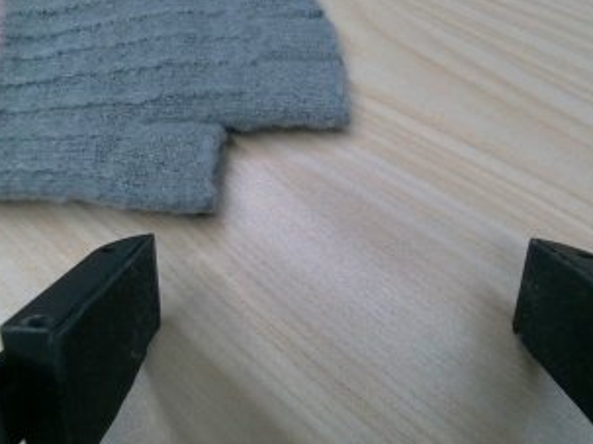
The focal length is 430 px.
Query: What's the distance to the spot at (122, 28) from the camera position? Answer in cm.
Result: 13.4 cm
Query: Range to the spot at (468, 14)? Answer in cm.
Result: 15.6 cm
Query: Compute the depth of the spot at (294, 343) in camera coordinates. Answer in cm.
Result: 9.9 cm
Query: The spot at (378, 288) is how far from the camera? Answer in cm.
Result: 10.5 cm
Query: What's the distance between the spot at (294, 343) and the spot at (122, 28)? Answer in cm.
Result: 11.1 cm
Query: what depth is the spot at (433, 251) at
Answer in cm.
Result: 11.0 cm
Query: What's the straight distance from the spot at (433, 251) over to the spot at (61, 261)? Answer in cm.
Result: 9.6 cm
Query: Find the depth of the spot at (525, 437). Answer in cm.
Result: 8.9 cm
